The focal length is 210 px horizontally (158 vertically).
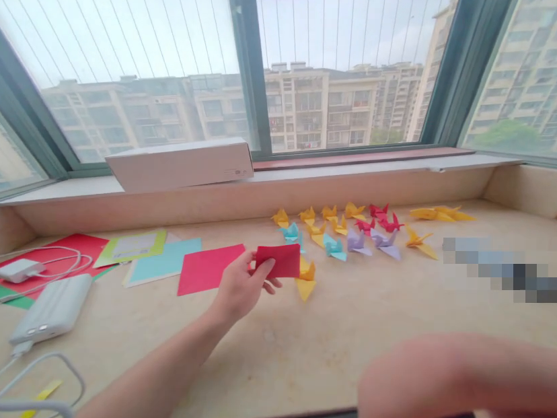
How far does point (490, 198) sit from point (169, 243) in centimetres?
105.1

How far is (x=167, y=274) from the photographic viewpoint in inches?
17.75

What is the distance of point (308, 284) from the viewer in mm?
383

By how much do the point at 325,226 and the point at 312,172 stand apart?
264 millimetres

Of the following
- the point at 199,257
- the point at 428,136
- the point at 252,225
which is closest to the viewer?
the point at 199,257

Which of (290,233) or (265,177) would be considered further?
(265,177)

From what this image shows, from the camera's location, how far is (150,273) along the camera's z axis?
1.497ft

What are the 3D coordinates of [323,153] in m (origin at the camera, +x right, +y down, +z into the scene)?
(0.168, -0.272, 0.786)

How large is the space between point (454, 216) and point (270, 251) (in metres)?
0.581

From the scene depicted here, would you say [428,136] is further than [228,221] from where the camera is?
Yes

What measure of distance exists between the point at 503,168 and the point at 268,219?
77.7 cm

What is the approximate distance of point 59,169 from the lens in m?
0.753

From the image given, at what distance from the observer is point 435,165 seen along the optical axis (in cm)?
65.7

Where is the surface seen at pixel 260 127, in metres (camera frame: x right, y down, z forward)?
(-0.067, -0.395, 0.767)

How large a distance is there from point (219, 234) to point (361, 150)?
0.636 metres

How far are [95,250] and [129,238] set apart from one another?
0.279 ft

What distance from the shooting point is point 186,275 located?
0.441 meters

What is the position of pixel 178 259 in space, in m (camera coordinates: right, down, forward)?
(-0.235, 0.158, 0.497)

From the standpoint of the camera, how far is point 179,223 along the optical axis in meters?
0.670

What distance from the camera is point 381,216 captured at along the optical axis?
640 millimetres

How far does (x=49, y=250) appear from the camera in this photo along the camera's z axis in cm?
57.0

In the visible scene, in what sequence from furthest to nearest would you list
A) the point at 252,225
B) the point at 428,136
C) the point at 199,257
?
the point at 428,136 → the point at 252,225 → the point at 199,257
